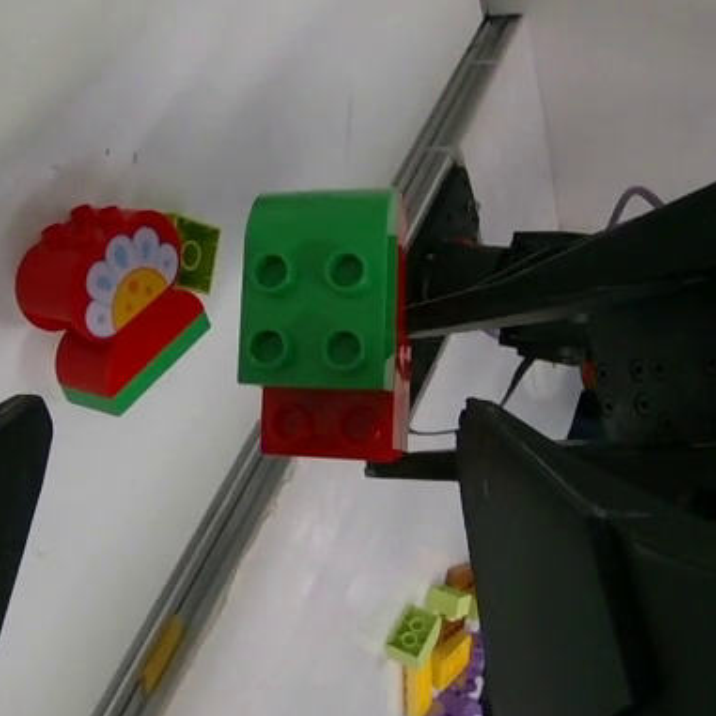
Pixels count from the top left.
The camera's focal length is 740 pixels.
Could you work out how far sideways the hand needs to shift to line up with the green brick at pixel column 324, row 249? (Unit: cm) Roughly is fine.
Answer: 2 right
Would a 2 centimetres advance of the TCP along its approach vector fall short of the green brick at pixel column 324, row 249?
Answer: Yep.
